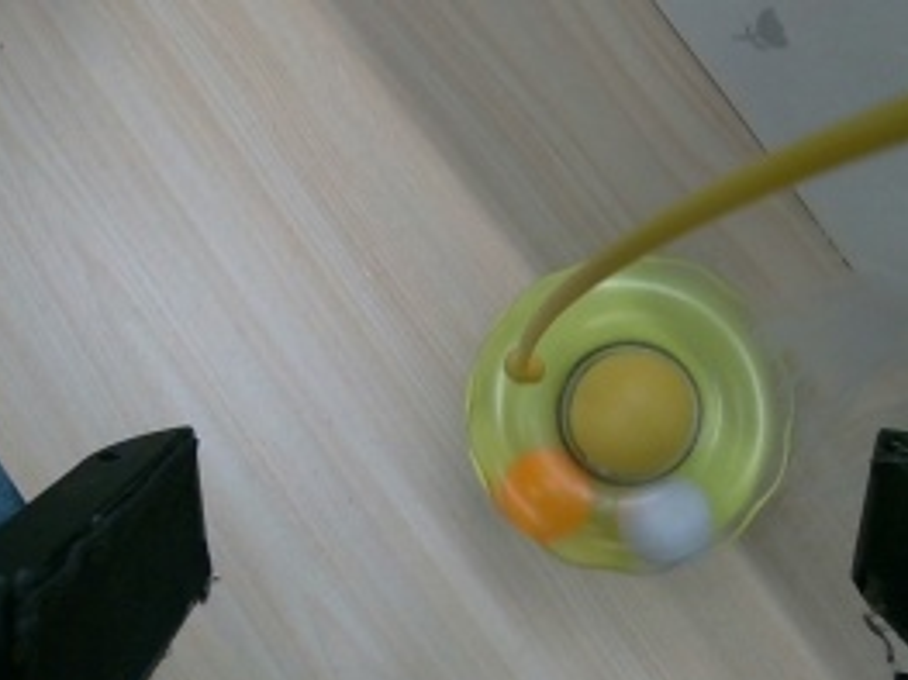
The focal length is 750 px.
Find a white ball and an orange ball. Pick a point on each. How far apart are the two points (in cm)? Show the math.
White ball: pixel (668, 526), depth ≈ 19.5 cm
Orange ball: pixel (543, 491), depth ≈ 19.9 cm
Gap across the image ≈ 3.3 cm
Depth gap = 19.9 − 19.5 = 0.4 cm
Distance = √(gap across the image² + depth gap²) = √(3.3² + 0.4²) = 3.3 cm
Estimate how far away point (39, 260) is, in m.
0.264
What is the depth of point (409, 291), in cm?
25.5
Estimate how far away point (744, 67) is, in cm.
23.9
